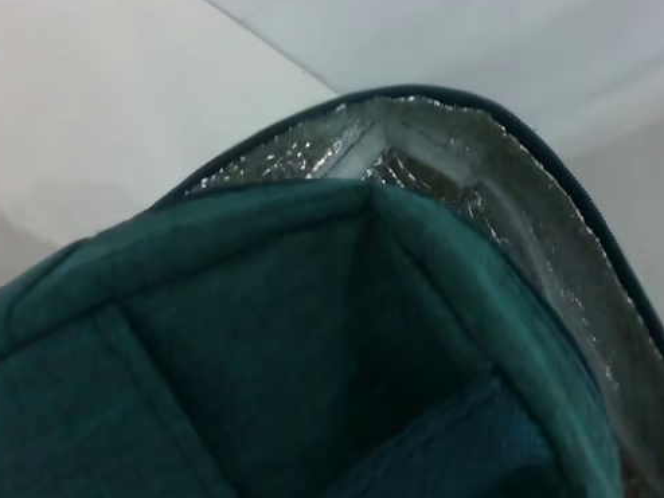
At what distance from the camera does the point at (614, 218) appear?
about 148.7 cm

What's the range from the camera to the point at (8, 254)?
about 27.8 cm

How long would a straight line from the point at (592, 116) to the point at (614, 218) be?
about 30.2 cm

